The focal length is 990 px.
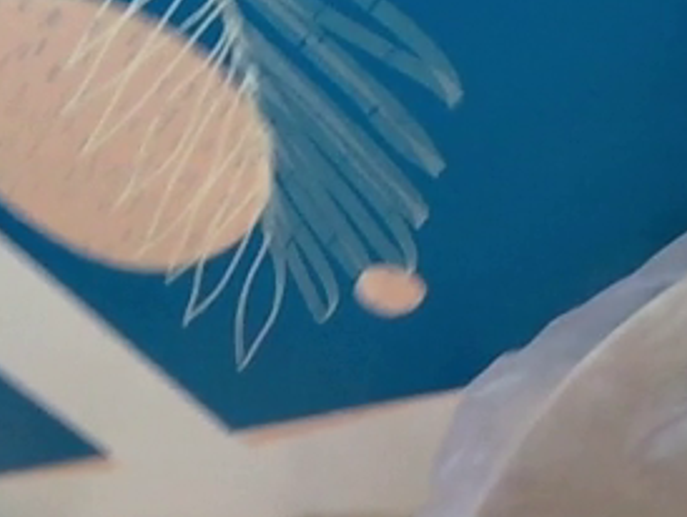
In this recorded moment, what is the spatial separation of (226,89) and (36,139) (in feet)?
0.370

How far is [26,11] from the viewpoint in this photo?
1.391ft

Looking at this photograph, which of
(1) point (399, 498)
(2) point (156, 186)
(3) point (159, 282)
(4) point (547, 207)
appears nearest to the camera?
(4) point (547, 207)

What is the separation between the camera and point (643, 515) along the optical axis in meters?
0.301

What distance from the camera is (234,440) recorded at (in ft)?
2.179

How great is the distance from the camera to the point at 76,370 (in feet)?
2.114

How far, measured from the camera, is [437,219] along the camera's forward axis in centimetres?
45.8

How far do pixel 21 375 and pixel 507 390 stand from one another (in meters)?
0.468

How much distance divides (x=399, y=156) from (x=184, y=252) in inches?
5.69

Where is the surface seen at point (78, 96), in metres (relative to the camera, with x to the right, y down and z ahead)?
(-0.120, -0.072, 0.453)

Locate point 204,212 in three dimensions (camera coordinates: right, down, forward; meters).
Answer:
(-0.069, -0.022, 0.493)

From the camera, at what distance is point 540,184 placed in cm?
42.8

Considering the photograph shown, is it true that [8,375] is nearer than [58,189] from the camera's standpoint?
No

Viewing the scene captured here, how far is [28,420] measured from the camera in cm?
71.8

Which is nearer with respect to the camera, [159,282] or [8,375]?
[159,282]

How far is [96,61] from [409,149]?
14.1 centimetres

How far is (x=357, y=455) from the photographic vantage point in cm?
63.9

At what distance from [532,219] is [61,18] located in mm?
220

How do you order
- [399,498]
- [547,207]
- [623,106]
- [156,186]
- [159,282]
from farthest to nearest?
[399,498] > [159,282] > [156,186] > [547,207] > [623,106]

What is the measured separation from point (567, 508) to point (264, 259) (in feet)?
0.859

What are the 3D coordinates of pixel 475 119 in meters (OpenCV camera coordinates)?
(0.053, -0.055, 0.409)

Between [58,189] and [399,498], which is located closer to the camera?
[58,189]

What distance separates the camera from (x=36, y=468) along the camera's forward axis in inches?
30.59
